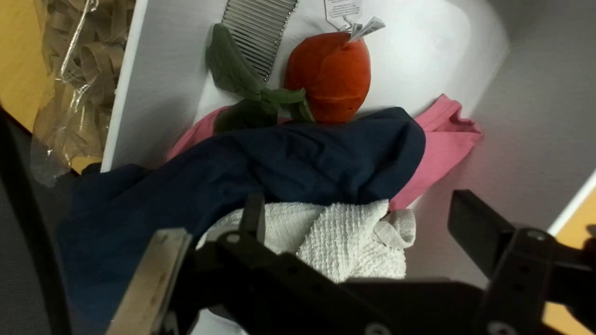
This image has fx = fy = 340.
Query: Can the hand, opened 200 mm, get around the orange plush fruit near (328, 70)? Format: JSON
Result: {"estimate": true}
Query: Compare the small blue cloth near (319, 164) with the pink cloth near (452, 131): which one is closer to the camera? Format: JSON
Result: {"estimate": "small blue cloth"}
Query: what depth is the orange plush fruit near (328, 70) at
Use millimetres. Format: JSON
Result: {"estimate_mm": 274}
